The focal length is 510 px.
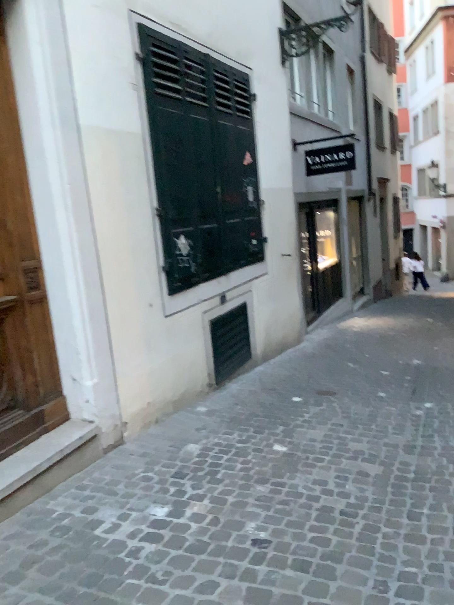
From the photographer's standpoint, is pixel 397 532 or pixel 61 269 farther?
pixel 61 269

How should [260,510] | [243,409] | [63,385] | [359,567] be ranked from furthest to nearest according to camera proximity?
1. [243,409]
2. [63,385]
3. [260,510]
4. [359,567]

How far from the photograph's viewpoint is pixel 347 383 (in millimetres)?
4754

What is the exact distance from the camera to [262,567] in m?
2.06

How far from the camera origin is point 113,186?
3395 millimetres

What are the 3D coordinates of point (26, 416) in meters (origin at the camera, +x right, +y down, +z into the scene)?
(-1.18, 0.71, 2.99)

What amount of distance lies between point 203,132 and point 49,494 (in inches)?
127

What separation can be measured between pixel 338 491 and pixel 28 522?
1583 mm

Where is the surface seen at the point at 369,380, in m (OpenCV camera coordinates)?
(1.36, 0.80, 4.80)

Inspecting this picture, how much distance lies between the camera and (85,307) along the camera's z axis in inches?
124

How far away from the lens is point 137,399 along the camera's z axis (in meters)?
3.63

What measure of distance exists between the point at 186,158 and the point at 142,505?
2.81 meters

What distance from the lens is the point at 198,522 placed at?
7.93 ft

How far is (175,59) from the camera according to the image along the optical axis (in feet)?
13.4

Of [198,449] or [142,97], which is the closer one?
[198,449]

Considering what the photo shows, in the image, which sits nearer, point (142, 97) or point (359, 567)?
point (359, 567)

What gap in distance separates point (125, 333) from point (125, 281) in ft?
1.19

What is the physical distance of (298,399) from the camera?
4.32 meters

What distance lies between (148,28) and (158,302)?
2.06 meters

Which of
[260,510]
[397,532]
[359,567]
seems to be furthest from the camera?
[260,510]

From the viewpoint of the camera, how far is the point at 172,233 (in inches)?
161

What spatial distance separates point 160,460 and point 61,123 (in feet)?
6.97

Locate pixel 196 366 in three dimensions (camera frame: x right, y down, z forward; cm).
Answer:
(-26, 62, 443)
